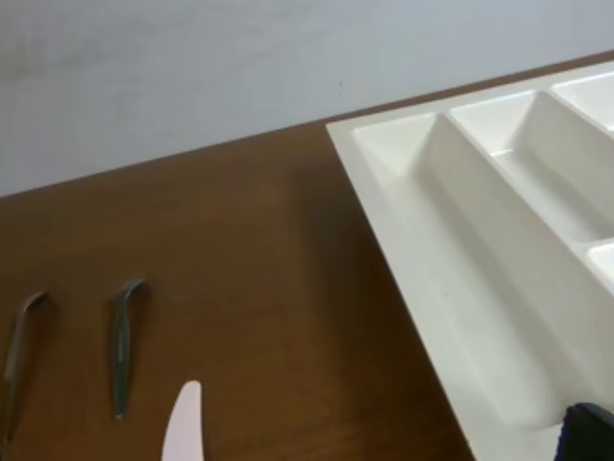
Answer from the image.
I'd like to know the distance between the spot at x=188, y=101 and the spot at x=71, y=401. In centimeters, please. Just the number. 33.3
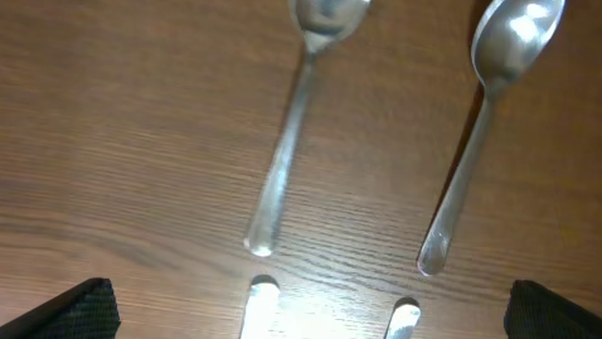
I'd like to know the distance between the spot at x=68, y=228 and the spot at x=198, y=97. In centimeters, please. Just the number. 11.0
